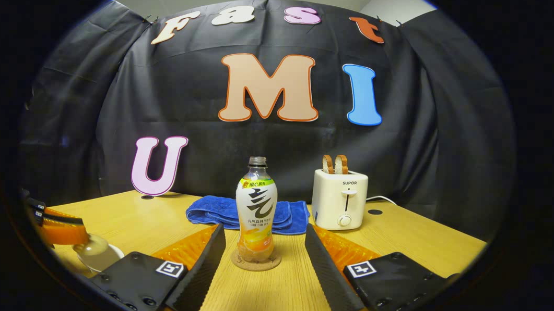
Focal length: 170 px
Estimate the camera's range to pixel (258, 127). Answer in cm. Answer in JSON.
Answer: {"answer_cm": 59.6}
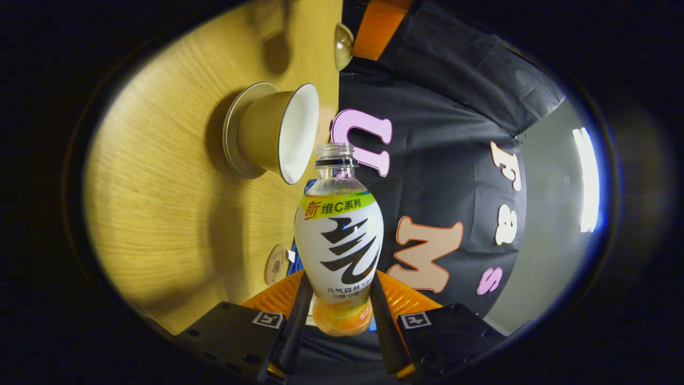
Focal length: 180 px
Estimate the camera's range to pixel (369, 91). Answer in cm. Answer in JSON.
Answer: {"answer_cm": 62.9}
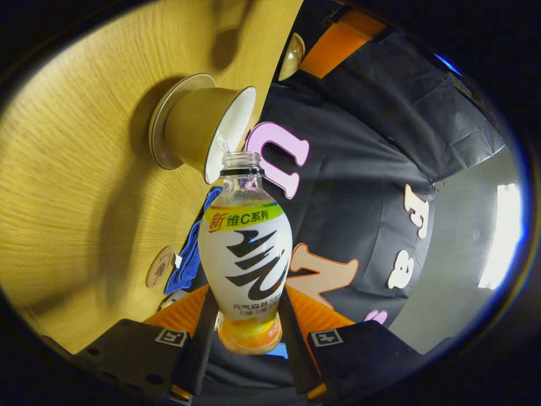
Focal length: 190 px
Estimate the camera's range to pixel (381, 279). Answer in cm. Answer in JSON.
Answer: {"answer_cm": 74.5}
